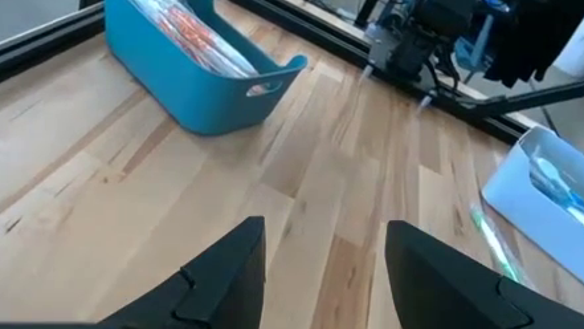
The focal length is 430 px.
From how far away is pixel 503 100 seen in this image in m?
0.695

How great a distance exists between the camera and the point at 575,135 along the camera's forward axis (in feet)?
12.433

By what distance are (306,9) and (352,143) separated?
0.359 meters

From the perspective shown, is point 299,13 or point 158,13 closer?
point 158,13

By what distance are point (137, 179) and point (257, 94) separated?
0.457 ft

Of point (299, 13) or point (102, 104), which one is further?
point (299, 13)

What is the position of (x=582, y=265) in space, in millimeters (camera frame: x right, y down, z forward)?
(331, 116, 486)

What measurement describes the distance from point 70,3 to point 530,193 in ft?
7.579

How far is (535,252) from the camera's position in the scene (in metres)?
0.506

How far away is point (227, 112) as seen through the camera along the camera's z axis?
1.326 ft

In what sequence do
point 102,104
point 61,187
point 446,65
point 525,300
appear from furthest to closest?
point 446,65
point 102,104
point 61,187
point 525,300

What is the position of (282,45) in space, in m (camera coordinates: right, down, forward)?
(-0.014, -0.181, 0.657)

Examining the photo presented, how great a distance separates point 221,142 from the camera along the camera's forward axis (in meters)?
0.426

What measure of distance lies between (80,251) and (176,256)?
64 millimetres

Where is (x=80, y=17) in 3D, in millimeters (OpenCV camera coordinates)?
(-228, -157, 459)

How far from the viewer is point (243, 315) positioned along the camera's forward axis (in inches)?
3.00

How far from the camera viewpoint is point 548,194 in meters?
0.508

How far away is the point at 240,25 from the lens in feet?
2.129

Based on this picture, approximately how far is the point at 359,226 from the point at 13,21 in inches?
79.34

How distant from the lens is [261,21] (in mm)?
694

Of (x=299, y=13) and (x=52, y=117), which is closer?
(x=52, y=117)

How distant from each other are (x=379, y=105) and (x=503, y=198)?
0.214 metres

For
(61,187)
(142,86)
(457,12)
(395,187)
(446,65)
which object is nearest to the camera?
(61,187)
